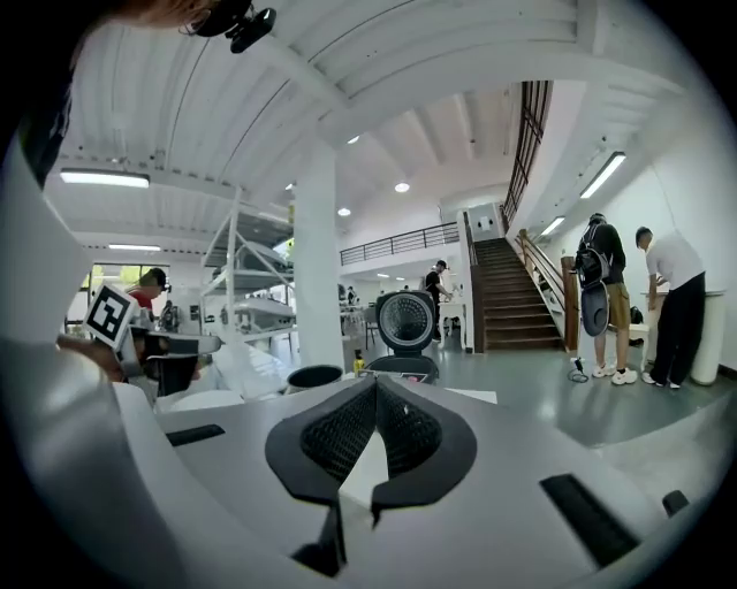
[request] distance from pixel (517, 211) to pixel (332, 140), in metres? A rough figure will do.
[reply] 4.2
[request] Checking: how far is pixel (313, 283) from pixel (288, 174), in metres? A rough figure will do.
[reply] 1.5
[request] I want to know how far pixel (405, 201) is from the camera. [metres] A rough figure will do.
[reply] 6.1
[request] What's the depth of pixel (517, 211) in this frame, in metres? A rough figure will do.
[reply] 3.2
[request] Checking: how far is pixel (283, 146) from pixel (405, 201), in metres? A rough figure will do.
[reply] 5.5
